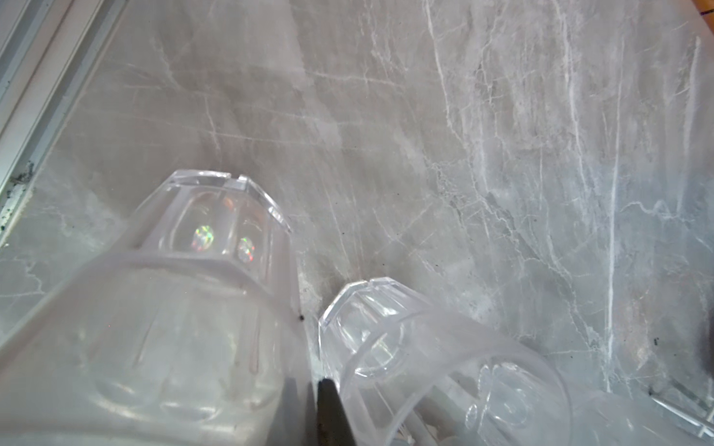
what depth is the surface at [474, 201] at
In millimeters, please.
The depth is 216 millimeters.
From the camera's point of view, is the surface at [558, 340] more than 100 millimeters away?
Yep
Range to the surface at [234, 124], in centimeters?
Roughly 15.0 centimeters from the viewpoint.
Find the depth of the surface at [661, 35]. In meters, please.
Estimated at 0.253 meters.
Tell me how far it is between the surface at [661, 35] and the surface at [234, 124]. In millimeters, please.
Approximately 295 millimeters.
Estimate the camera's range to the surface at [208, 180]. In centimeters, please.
Roughly 15.0 centimeters.
